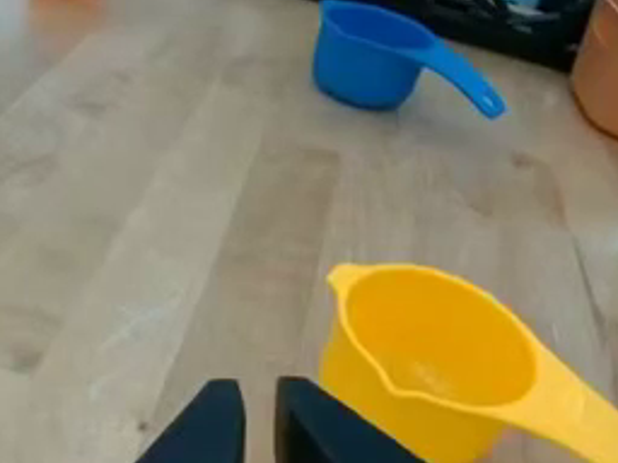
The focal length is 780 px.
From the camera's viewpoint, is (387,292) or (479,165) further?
(479,165)

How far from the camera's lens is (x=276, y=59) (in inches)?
23.00

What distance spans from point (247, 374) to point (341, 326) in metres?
0.05

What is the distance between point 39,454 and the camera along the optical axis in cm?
24.1

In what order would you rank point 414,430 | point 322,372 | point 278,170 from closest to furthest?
point 414,430, point 322,372, point 278,170

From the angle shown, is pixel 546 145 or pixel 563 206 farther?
pixel 546 145

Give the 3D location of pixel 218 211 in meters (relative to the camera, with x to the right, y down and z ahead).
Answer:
(-0.047, -0.010, 0.395)

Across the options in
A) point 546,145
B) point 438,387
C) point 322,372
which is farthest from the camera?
point 546,145

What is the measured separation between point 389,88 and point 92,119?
0.21 metres

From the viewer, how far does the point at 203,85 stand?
20.31 inches

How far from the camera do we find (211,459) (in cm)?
7.6

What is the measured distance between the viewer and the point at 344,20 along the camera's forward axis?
57.8cm

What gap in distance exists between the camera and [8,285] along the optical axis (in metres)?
0.30

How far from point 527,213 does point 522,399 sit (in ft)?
0.76

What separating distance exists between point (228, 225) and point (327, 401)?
295 mm

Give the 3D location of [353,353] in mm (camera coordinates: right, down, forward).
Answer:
(14, 41, 267)

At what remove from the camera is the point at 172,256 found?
35.3cm

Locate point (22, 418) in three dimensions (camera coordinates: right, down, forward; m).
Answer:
(-0.097, 0.063, 0.251)

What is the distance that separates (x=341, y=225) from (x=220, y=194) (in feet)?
0.21

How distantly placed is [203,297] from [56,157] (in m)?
0.12

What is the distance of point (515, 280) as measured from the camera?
16.46 inches

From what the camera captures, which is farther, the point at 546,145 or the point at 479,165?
the point at 546,145

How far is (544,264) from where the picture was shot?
17.35 inches
